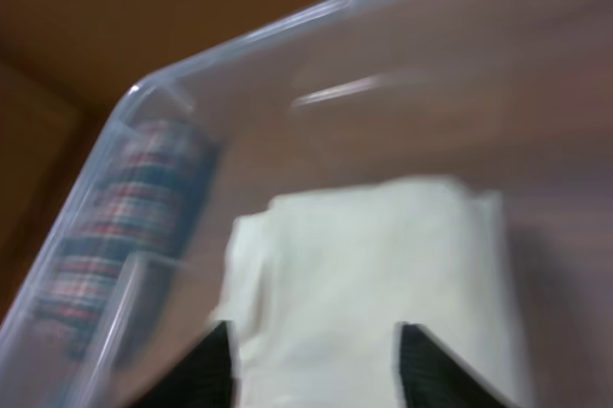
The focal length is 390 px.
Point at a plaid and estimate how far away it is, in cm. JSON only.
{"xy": [127, 222], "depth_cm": 22.4}
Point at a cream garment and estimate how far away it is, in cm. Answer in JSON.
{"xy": [360, 258], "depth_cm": 16.7}
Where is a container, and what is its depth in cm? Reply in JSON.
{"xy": [529, 87], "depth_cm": 24.8}
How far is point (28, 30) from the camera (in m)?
0.522
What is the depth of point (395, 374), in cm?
13.8
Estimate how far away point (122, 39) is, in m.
0.504
